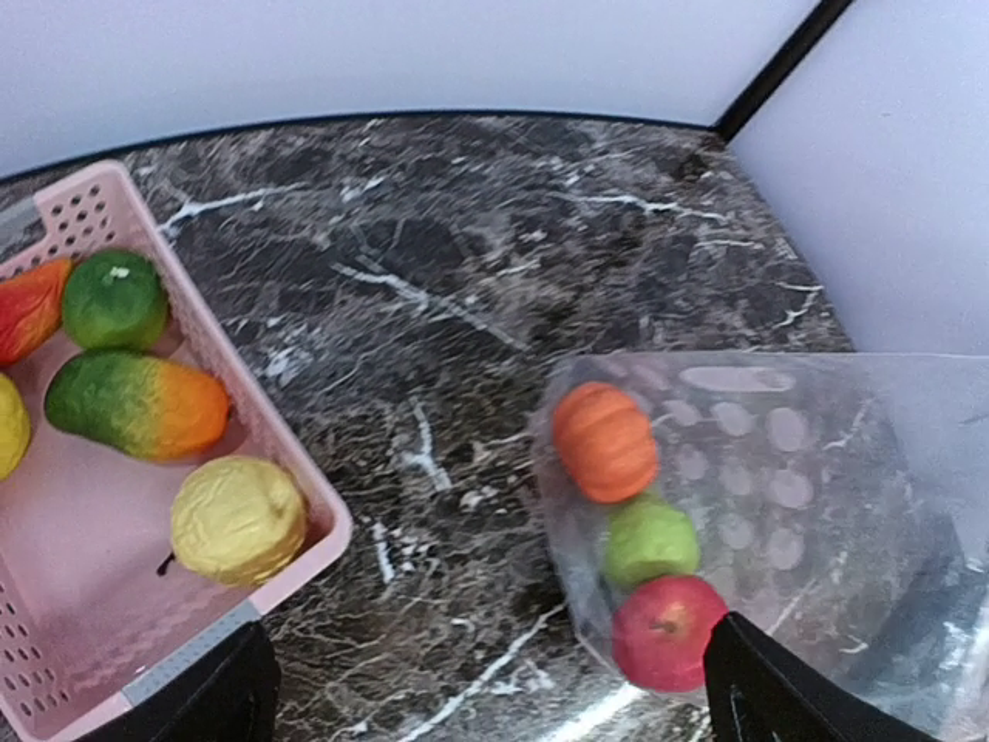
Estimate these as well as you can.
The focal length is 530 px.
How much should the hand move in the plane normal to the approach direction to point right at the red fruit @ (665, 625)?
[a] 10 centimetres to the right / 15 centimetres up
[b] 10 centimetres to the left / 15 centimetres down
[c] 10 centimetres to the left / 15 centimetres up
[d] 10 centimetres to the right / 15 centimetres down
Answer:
d
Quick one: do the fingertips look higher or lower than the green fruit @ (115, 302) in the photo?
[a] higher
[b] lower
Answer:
b
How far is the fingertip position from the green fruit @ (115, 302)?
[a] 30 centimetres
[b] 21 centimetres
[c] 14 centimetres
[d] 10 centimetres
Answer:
a
